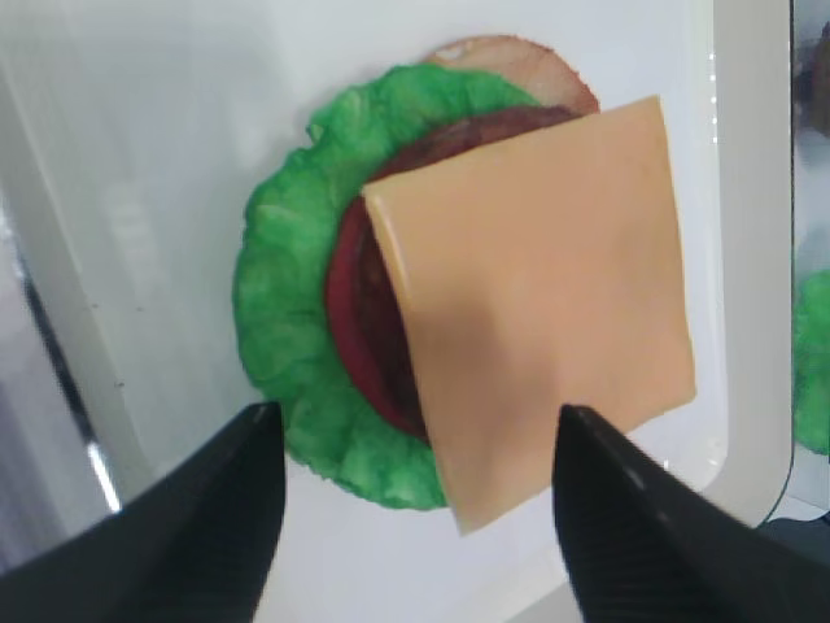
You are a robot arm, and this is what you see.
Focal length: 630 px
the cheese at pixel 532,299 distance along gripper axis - 4 centimetres.
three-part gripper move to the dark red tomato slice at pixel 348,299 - Left 2 centimetres; up 1 centimetre; forward 4 centimetres.
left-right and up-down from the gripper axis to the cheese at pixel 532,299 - Right 3 centimetres; up 1 centimetre.
